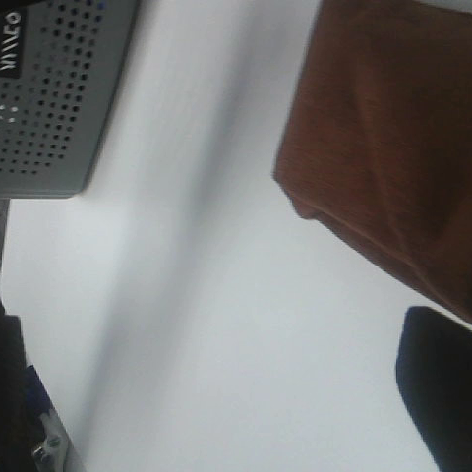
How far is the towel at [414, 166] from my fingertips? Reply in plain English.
Distance is 9.7 centimetres.

